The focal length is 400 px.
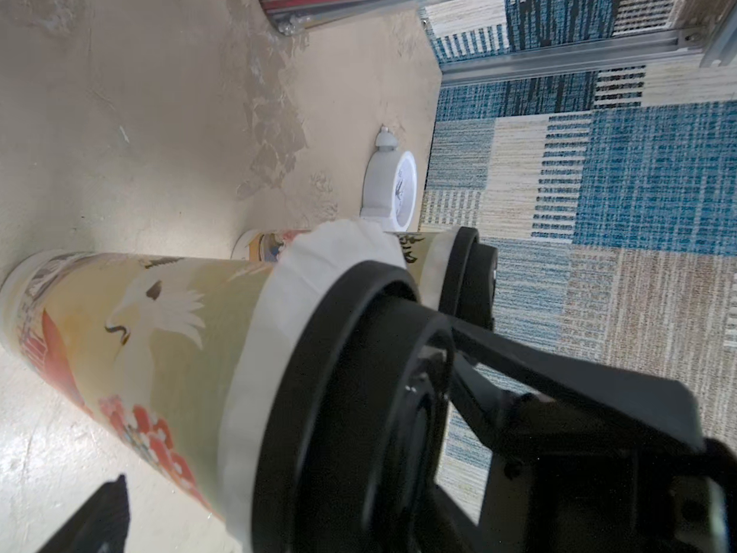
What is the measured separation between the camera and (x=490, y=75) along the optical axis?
824 mm

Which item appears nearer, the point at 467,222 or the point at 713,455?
the point at 713,455

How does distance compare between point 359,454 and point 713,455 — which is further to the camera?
point 713,455

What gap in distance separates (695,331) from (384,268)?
769mm

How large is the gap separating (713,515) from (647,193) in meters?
0.716

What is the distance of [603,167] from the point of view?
776 mm

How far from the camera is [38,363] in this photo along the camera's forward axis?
0.439 ft

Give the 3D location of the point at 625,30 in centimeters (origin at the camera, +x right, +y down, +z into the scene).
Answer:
(38.8, -36.3, 74.7)

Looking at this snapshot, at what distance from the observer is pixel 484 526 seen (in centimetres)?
17.3

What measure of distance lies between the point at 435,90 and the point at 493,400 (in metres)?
0.690

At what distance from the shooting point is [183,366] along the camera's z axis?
0.310 ft

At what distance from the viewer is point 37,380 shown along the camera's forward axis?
0.171 meters

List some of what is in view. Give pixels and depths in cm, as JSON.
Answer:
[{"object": "leak-proof paper", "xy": [252, 421], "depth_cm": 8.4}, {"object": "black lid", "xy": [314, 395], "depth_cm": 8.4}]

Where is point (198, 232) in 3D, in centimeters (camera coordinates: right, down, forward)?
(-12.2, -2.9, 26.4)

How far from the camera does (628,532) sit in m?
0.142

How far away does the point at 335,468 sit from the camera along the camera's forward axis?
0.083 meters

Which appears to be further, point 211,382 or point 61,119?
point 61,119

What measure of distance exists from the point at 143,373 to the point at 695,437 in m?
0.159
